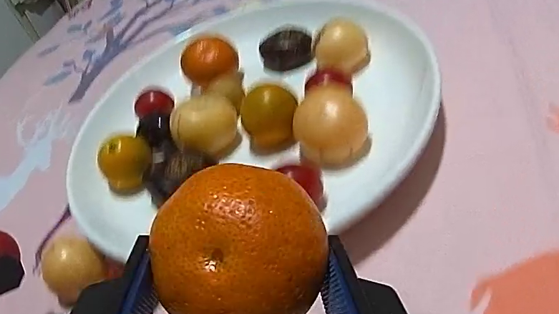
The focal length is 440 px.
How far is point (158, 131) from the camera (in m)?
0.300
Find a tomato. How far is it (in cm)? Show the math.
Pixel: (124, 156)
Edge pixels: (124, 134), (124, 192)
Apparent size = 192 - 134 = 58 px
Actual size ≈ 3.9 cm
Depth = focal length × actual size / apparent size = 440 × 3.9 / 58 = 29.6 cm
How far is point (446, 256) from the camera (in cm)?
18.6
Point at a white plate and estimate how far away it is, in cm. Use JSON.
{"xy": [399, 85], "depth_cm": 27.0}
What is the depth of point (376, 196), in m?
0.189
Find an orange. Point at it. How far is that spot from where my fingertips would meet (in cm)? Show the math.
Where the fingertips would meet: pixel (244, 257), depth ≈ 12.9 cm
Orange: pixel (239, 243), depth ≈ 9.9 cm
Ahead = object depth - fingertip depth = 9.9 - 12.9 = -3.0 cm
Right of the fingertips ≈ -0.1 cm
Down from the fingertips ≈ -1.2 cm
Distance = √(ahead² + right² + down²) = √((-3.0)² + (-0.1)² + (-1.2)²) = 3.2 cm
